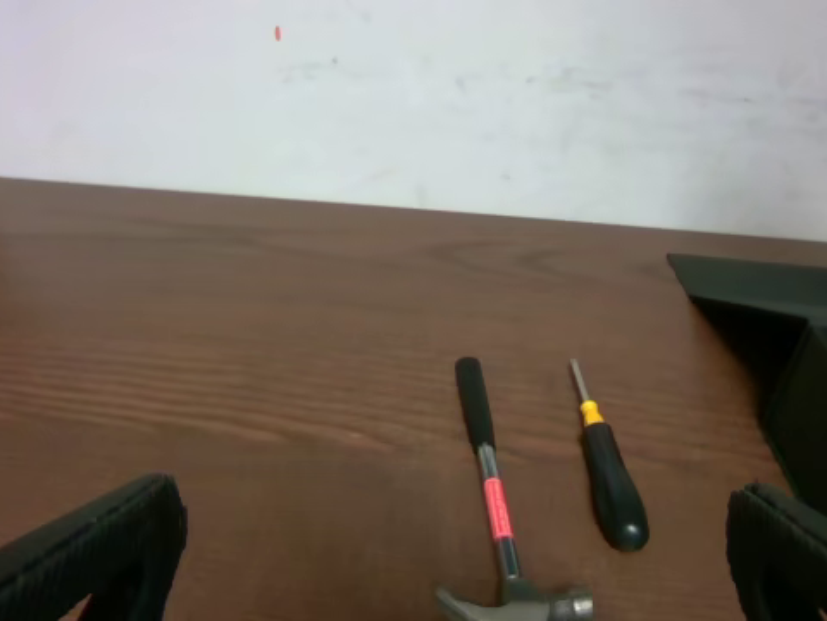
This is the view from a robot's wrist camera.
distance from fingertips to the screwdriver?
210 mm
